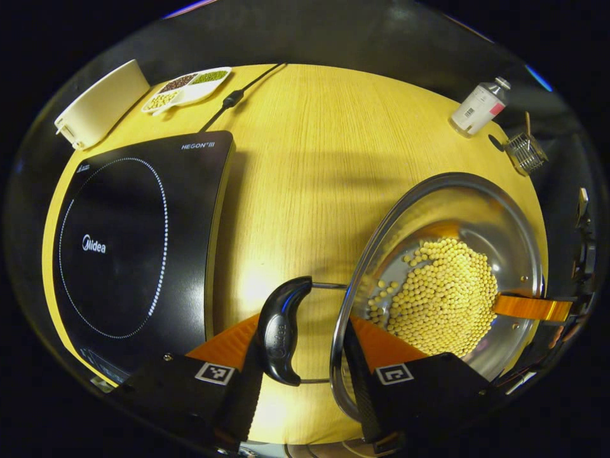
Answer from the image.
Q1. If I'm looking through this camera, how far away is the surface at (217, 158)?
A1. It's 5.6 in away.

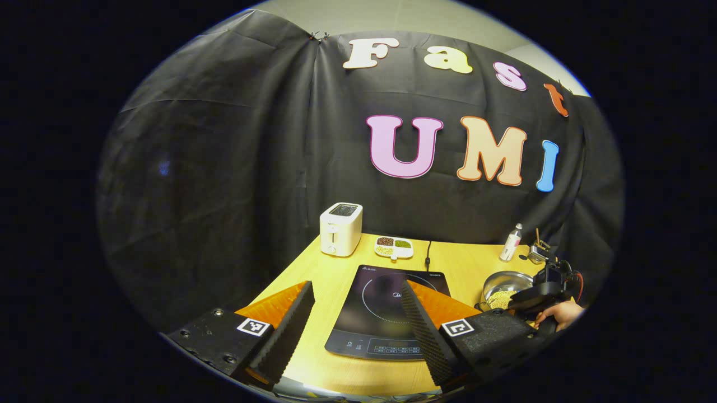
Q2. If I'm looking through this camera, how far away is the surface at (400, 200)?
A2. It's 28.9 in away.

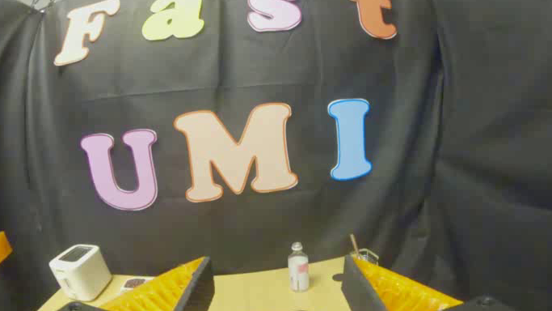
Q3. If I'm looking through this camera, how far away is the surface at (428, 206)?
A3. It's 40.6 in away.

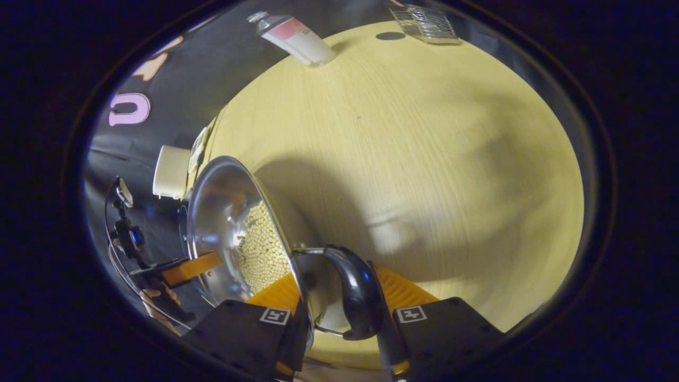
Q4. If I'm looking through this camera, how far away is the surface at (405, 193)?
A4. It's 5.6 in away.

